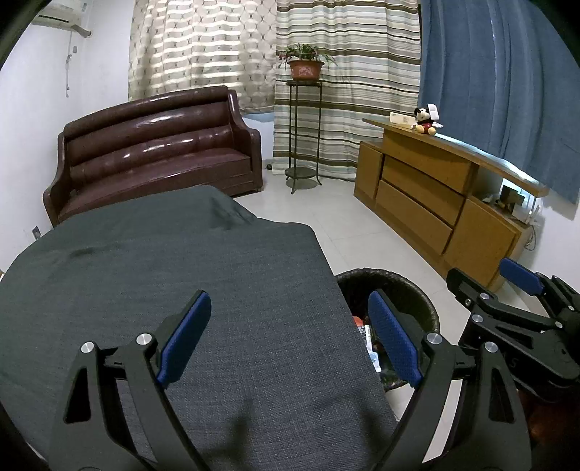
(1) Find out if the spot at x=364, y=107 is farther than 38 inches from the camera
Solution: yep
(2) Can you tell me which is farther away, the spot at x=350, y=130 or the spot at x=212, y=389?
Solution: the spot at x=350, y=130
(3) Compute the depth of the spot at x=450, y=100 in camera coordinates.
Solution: 41.7 inches
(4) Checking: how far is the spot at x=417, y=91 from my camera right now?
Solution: 53.3 inches
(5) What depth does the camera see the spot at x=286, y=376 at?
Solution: 6.4 inches
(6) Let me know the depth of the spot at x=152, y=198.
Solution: 18.8 inches
